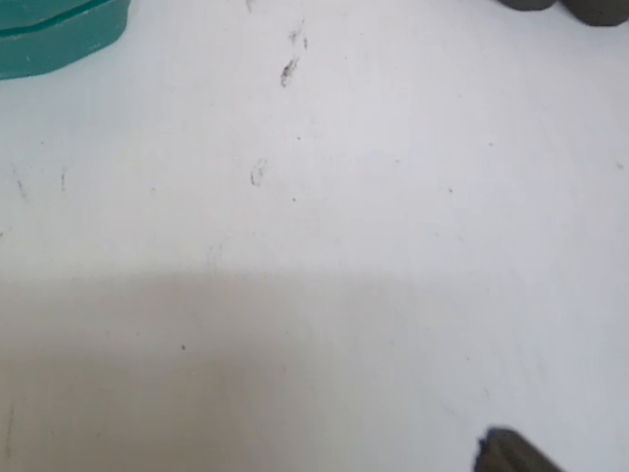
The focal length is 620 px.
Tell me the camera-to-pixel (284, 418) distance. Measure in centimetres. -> I'd estimate 15.4 centimetres.
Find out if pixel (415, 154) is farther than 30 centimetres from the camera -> No.
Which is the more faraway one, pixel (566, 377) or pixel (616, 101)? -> I'd go with pixel (616, 101).
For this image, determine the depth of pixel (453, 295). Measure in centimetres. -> Somewhere near 17.5 centimetres.
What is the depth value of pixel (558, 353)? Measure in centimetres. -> Pixel (558, 353) sits about 17.6 centimetres away.
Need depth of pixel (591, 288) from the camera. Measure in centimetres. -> 18.5 centimetres, roughly.
